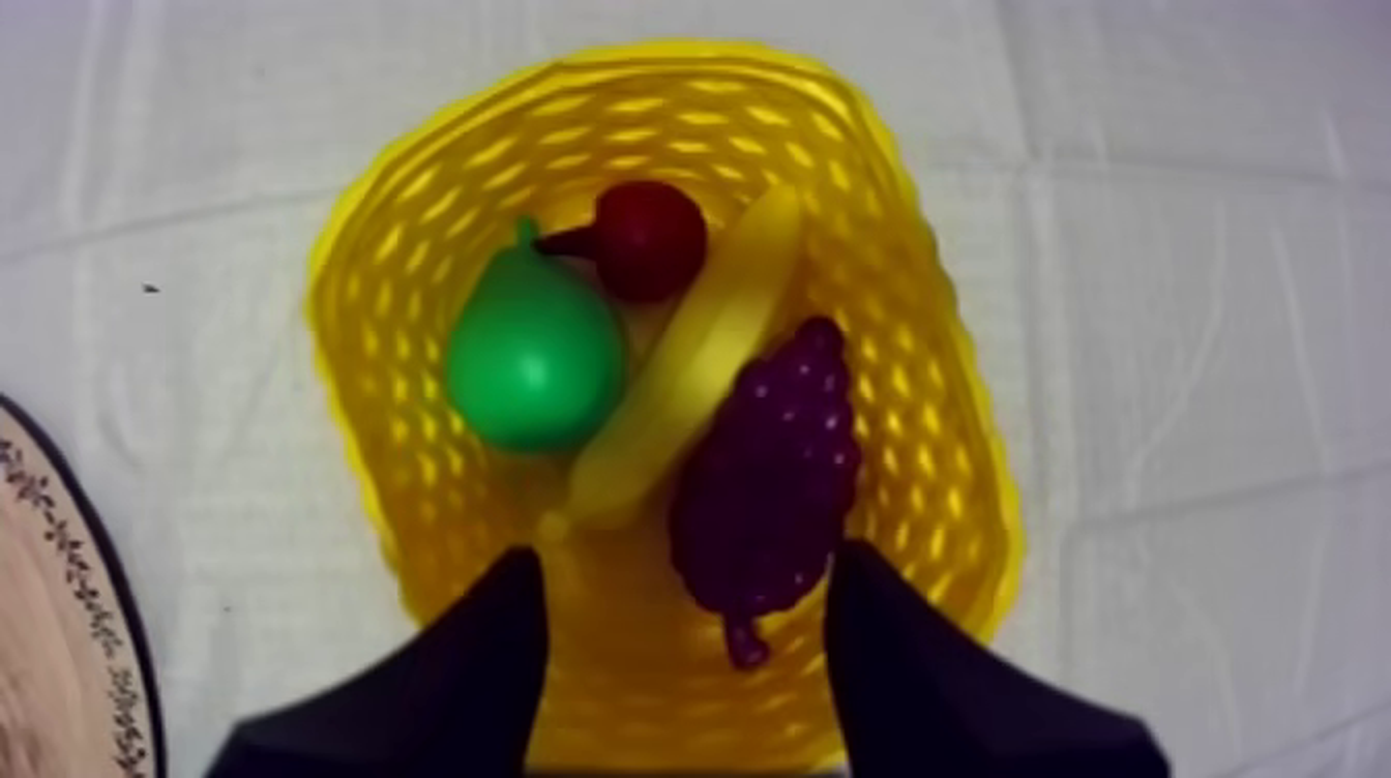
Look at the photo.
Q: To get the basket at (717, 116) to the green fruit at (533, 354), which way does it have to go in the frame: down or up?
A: down
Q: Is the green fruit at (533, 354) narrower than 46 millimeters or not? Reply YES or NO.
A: NO
